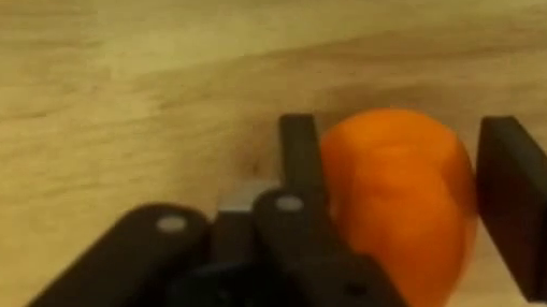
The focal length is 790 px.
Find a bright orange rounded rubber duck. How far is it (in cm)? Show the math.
Position in the image: (398, 165)
Edges: (339, 122), (467, 260)
Apparent span = sqrt((467 - 339)**2 + (260 - 122)**2) = 188 px
True span ~ 4.0 cm
Depth = focal length * true span / apparent span = 790 * 4.0 / 188 = 16.8 cm
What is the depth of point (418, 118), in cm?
17.8
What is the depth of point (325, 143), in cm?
18.0
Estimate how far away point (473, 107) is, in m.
0.22
